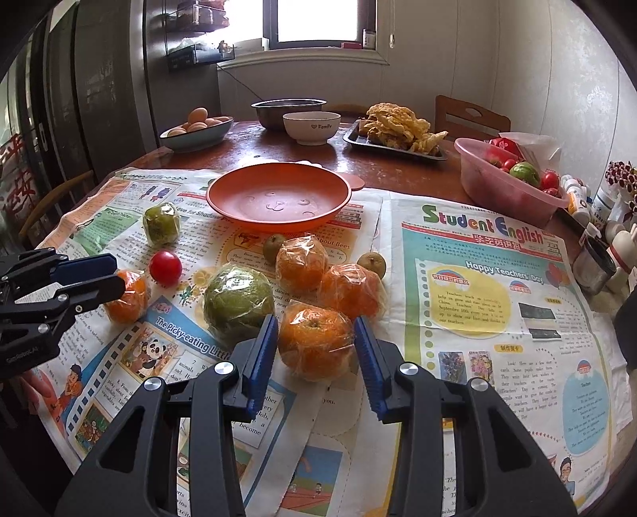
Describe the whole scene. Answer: A wooden table by a window is partly covered with colourful newspaper pages, on which sit an orange plate, wrapped oranges, wrapped green fruit and a few small loose items. Behind them are a bowl of eggs, a metal bowl, a white bowl, a tray of fried-looking food and a pink basket of red and green items. Black gripper jaws reach in from the bottom and the left side.
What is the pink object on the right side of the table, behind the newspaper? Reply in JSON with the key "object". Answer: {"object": "pink basket"}
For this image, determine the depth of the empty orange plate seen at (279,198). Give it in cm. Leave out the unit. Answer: 27
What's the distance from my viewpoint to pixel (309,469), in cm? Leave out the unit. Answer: 9
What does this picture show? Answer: Black robot grippers reach over a newspaper-covered table holding plastic-wrapped fruit, an orange plate and several bowls of food.
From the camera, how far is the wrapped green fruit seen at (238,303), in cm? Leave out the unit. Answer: 12
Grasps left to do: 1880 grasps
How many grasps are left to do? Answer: 1880 grasps
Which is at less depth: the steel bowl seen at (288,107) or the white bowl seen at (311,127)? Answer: white bowl
